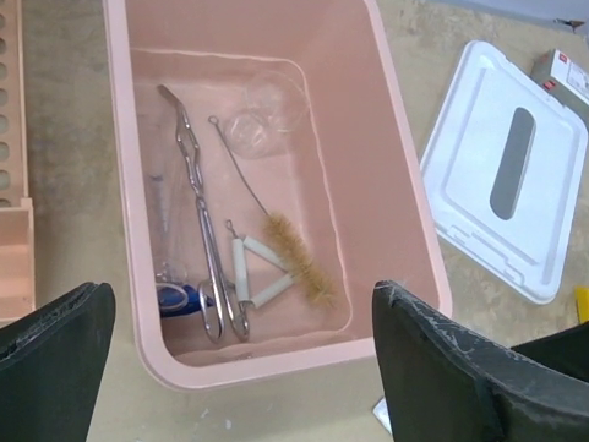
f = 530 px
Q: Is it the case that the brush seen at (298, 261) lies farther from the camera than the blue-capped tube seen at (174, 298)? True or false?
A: true
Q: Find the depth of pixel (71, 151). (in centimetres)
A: Roughly 42.6 centimetres from the viewpoint.
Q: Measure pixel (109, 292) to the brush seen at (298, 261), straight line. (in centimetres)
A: My estimate is 31.3 centimetres.
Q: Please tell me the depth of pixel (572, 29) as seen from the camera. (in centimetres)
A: Roughly 82.2 centimetres from the viewpoint.
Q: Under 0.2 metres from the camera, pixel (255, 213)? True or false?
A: false
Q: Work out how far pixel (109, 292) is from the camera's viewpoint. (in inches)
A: About 5.8 inches from the camera.
